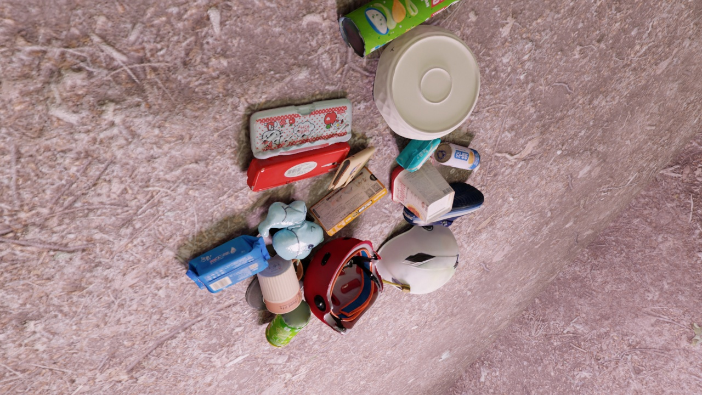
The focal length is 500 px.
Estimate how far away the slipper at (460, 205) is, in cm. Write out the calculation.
Edges: (411, 224), (478, 189)
Physical span parallel to the image plane ≈ 19.7 cm
Apparent span = √((478 - 411)² + (224 - 189)²) = 76 px
Depth = focal length · physical span / apparent span = 500 · 19.7 / 76 = 129.6 cm
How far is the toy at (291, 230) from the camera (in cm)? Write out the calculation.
Edges: (269, 206), (311, 250)
Physical span parallel to the image plane ≈ 12.4 cm
Apparent span = √((311 - 269)² + (250 - 206)²) = 61 px
Depth = focal length · physical span / apparent span = 500 · 12.4 / 61 = 101.6 cm
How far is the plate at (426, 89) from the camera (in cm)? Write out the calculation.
Edges: (426, 25), (426, 139)
Physical span parallel to the image plane ≈ 20.5 cm
Apparent span = 139 - 25 = 114 px
Depth = focal length · physical span / apparent span = 500 · 20.5 / 114 = 89.9 cm
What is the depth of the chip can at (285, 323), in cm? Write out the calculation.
Edges: (307, 304), (269, 342)
Physical span parallel to the image plane ≈ 13.0 cm
Apparent span = √((307 - 269)² + (342 - 304)²) = 54 px
Depth = focal length · physical span / apparent span = 500 · 13.0 / 54 = 120.4 cm
